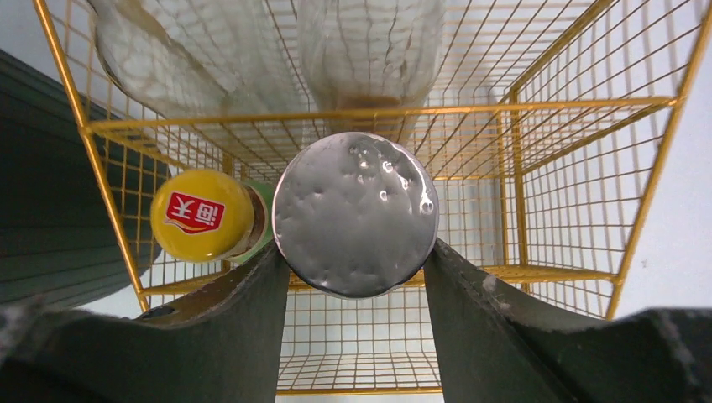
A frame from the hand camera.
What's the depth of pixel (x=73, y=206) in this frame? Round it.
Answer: ~22 centimeters
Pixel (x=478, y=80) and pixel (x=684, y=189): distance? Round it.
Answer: ~22 centimeters
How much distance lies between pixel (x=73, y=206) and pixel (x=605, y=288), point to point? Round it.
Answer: ~43 centimeters
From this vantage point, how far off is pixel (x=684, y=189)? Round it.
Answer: ~34 centimeters
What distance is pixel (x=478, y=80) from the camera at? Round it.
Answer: ~35 centimeters
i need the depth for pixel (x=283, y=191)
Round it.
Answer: ~12 centimeters
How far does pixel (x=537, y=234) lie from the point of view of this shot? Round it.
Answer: ~33 centimeters
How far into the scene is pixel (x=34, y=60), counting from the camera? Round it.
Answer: ~37 centimeters
